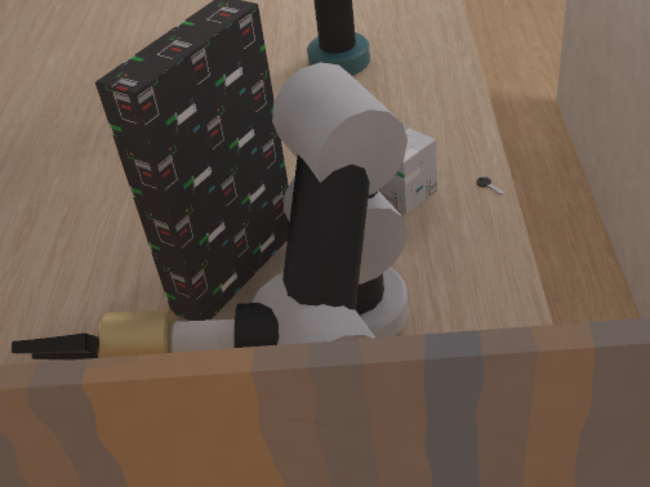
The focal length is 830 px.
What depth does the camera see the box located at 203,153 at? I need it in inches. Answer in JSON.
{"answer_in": 34.6}
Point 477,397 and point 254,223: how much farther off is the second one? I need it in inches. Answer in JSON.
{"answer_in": 19.2}
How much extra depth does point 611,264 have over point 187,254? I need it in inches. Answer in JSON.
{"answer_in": 37.9}
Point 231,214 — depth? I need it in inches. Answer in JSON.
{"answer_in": 37.6}
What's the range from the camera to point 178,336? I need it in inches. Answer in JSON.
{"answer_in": 30.0}
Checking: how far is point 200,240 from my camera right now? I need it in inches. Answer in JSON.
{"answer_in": 36.2}
